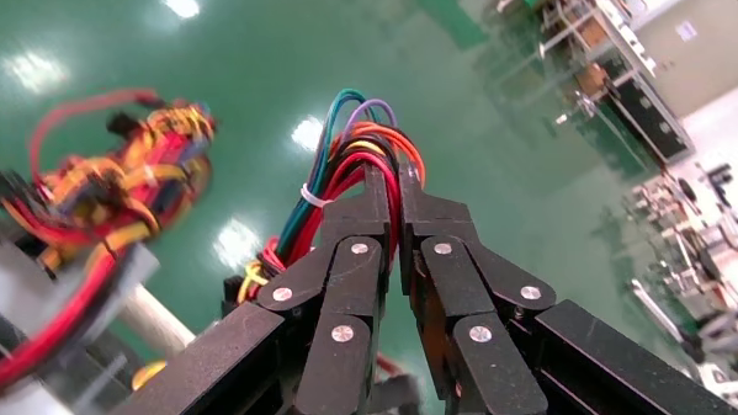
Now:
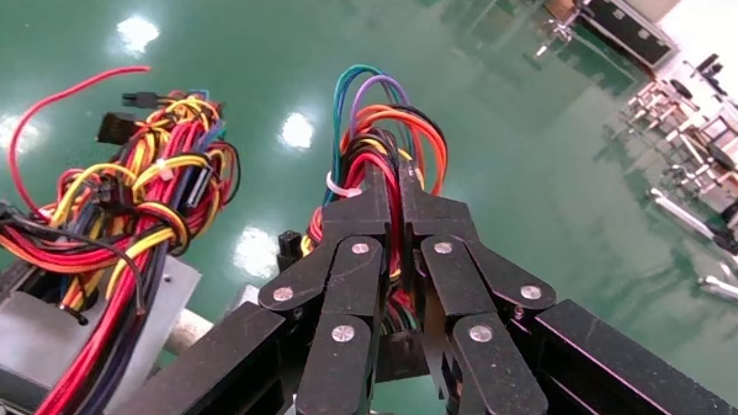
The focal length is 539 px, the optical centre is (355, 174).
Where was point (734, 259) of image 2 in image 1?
[698, 368]
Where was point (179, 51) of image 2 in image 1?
[212, 37]
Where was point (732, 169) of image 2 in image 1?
[717, 279]
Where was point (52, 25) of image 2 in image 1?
out of view
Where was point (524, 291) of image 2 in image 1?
on the gripper
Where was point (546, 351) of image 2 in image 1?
on the gripper
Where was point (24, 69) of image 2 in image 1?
[63, 19]
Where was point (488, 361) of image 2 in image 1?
on the gripper
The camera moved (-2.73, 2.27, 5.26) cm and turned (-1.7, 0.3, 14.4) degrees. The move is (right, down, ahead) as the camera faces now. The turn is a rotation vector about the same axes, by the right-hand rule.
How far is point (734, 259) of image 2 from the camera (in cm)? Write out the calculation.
Same point in image 1: (698, 368)
Lens distortion: small
Corrected for the turn = (698, 368) rotated by (1.7, -0.3, -14.4) degrees = (726, 260)
Parallax in x = 726 - 734 = -8 px, too small to triangulate
Estimated depth: about 405.9 cm
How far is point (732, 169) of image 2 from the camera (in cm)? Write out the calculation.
Same point in image 1: (717, 279)
Lens distortion: small
Corrected for the turn = (717, 279) rotated by (1.7, -0.3, -14.4) degrees = (725, 170)
Parallax in x = 725 - 732 = -7 px, too small to triangulate
Estimated depth: about 478.4 cm
